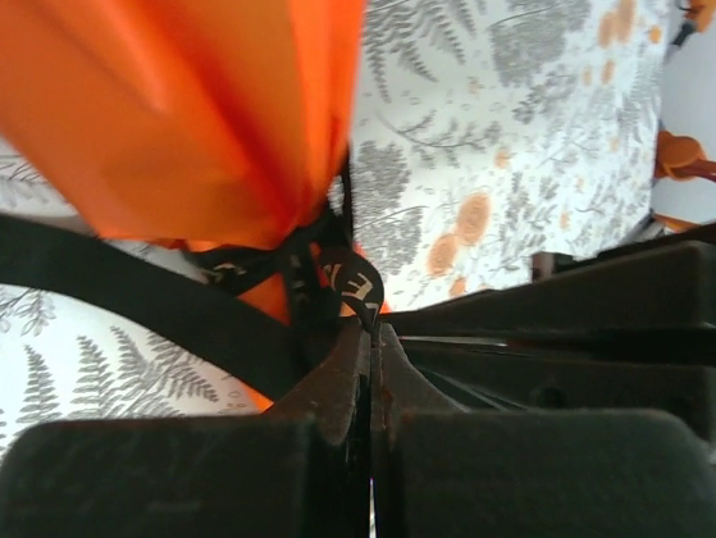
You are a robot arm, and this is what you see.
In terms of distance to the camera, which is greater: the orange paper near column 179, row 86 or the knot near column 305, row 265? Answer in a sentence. Of the orange paper near column 179, row 86 and the knot near column 305, row 265, the one farther from the camera is the knot.
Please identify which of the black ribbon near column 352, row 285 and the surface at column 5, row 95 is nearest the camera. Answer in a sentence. The black ribbon near column 352, row 285 and the surface at column 5, row 95 differ in depth, and the closer of them is the surface at column 5, row 95.
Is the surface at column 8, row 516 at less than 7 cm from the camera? yes
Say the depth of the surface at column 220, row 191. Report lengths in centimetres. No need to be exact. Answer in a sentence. From the viewpoint of this photo, the surface at column 220, row 191 is 16 cm away.
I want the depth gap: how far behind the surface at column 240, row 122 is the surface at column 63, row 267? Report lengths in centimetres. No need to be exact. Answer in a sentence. Subtracting the depth of the surface at column 240, row 122 from that of the surface at column 63, row 267 gives 4 cm.
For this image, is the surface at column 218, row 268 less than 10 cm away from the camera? no
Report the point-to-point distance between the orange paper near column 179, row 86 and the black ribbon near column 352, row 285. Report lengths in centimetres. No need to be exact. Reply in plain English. Straight-line distance, the orange paper near column 179, row 86 to the black ribbon near column 352, row 285: 8 cm.
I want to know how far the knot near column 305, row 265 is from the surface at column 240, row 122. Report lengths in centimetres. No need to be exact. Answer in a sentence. Measured point to point, the knot near column 305, row 265 and the surface at column 240, row 122 are 6 cm apart.
